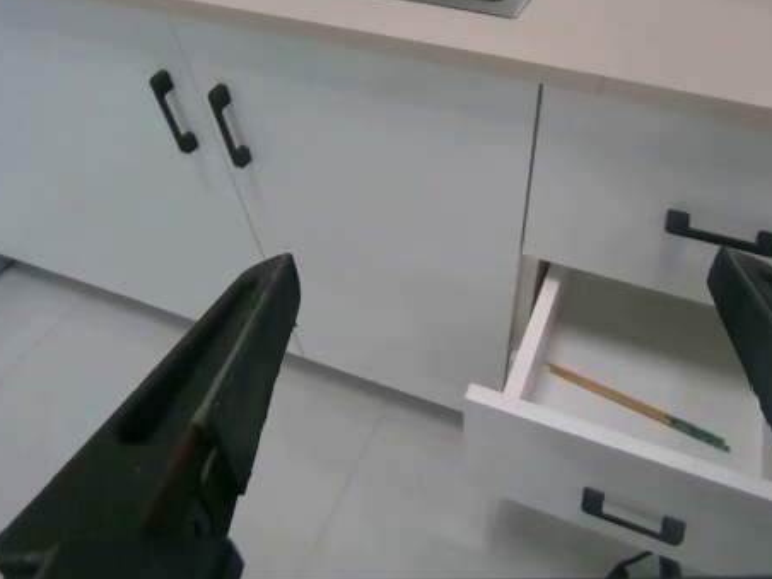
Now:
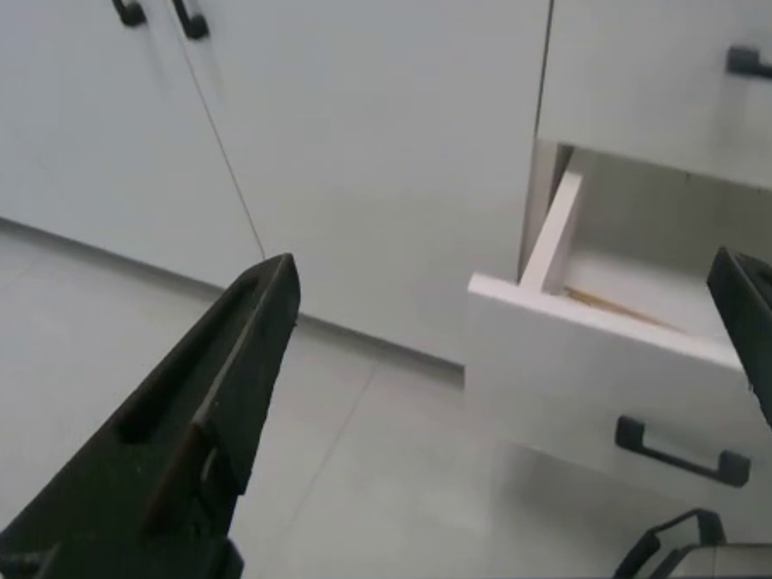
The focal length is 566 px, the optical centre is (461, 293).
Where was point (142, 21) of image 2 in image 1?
[195, 147]
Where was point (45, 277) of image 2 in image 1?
[85, 323]
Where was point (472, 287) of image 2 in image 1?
[468, 395]
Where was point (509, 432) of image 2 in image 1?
[499, 491]
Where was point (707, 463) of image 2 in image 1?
[652, 526]
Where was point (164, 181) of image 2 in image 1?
[203, 259]
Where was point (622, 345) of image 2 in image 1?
[583, 443]
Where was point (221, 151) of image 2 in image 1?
[255, 241]
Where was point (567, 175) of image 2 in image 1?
[548, 280]
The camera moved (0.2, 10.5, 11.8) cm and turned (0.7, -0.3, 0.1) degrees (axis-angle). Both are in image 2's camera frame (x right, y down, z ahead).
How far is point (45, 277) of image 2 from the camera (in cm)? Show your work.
Same point in image 1: (85, 323)
Lens distortion: small
Without the rotation = (85, 323) rotated by (-0.7, 0.3, -0.1) degrees = (89, 330)
Parallax in y = 330 - 277 = 53 px
Pixels from centre = 330 - 293 = 37 px
Depth = (focal length · move down - pixels from centre · move ahead) / parallax = (566 · 10.5 - 37 · 11.8) / 53 = (5943 - 436.6) / 53 = 5506.4 / 53 = 103.9 cm
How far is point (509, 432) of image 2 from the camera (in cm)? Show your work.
Same point in image 1: (499, 491)
Lens distortion: small
Without the rotation = (499, 491) rotated by (-0.7, 0.3, -0.1) degrees = (503, 499)
Parallax in y = 499 - 432 = 67 px
Pixels from centre = 499 - 293 = 206 px
Depth = (focal length · move down - pixels from centre · move ahead) / parallax = (566 · 10.5 - 206 · 11.8) / 67 = (5943 - 2430.8) / 67 = 3512.2 / 67 = 52.4 cm
